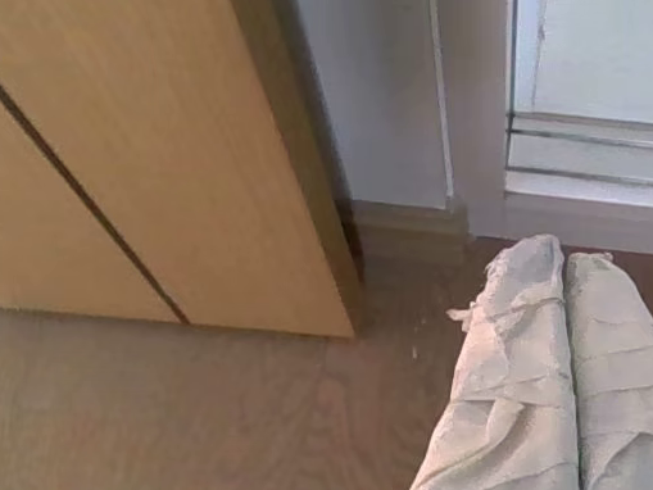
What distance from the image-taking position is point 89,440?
2.480ft

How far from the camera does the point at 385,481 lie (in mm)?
698

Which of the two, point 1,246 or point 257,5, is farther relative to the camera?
point 1,246

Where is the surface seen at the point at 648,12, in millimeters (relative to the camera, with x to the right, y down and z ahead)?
(320, -233, 806)

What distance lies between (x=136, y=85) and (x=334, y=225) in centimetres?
20.9

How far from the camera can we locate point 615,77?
78.0 centimetres

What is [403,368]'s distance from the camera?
746 millimetres

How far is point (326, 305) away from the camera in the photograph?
70.0 cm

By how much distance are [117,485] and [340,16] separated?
0.433 m

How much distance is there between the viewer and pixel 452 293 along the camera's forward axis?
2.555 ft

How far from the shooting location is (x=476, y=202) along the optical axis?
29.50 inches

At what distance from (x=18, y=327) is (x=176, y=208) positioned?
1.007 feet

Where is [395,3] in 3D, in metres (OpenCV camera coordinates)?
(0.046, -0.154, 0.545)

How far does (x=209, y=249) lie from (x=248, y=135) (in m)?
0.160

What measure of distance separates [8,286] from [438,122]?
0.391 metres

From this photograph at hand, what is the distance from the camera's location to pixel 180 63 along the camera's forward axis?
453mm

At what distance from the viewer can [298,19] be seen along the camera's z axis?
1.870 feet

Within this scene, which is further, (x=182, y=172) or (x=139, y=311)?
(x=139, y=311)

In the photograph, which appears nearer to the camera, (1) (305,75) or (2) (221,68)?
(2) (221,68)

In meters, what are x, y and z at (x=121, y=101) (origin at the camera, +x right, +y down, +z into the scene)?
(-0.109, -0.078, 0.493)

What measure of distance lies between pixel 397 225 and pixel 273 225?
0.674 ft
